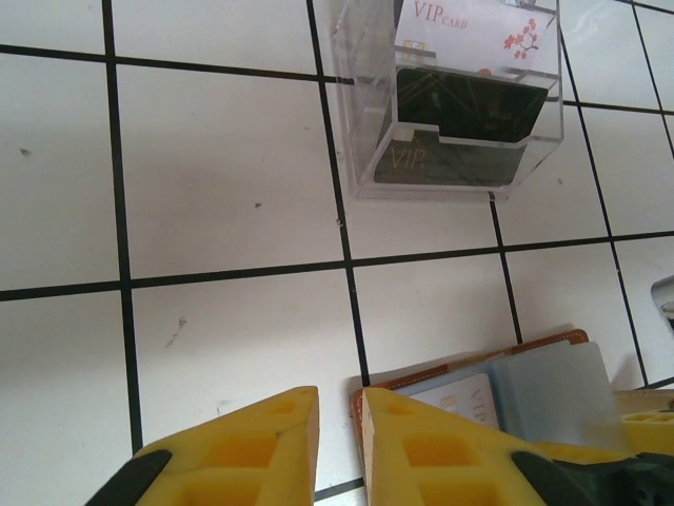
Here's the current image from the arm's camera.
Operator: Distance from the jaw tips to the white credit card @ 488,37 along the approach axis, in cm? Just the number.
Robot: 16.4
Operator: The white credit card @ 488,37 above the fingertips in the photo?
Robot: yes
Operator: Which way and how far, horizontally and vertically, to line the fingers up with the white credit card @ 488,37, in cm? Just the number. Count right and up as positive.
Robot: 7.4, 7.8
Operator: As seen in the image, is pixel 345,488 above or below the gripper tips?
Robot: below
